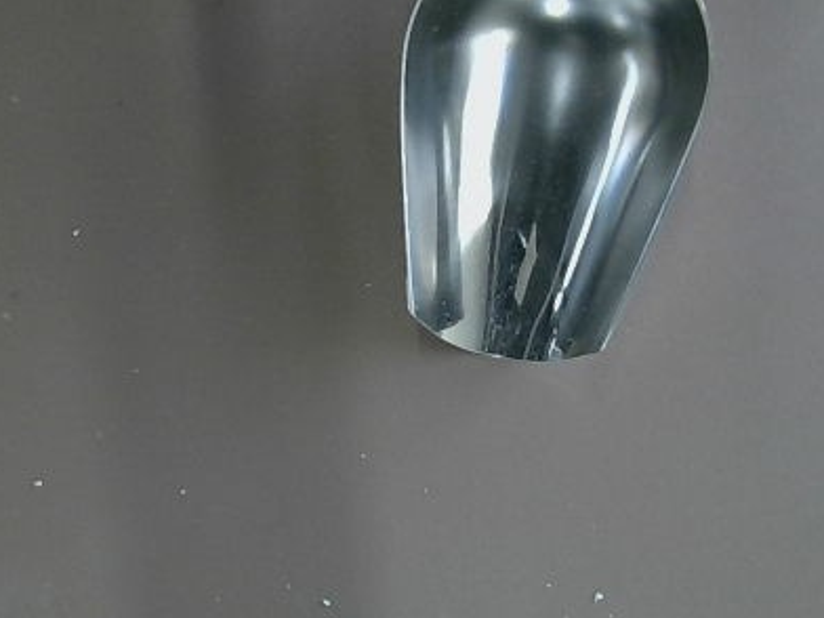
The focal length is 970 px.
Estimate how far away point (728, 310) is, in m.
0.353
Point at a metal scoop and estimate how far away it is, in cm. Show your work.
Position in the image: (555, 125)
Opposite edges: (400, 112), (701, 112)
Span in the image = 701 - 400 = 301 px
Actual span: about 9.6 cm
Depth = focal length * actual span / span in the image = 970 * 9.6 / 301 = 30.9 cm
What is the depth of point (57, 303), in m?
0.362
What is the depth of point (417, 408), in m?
0.361
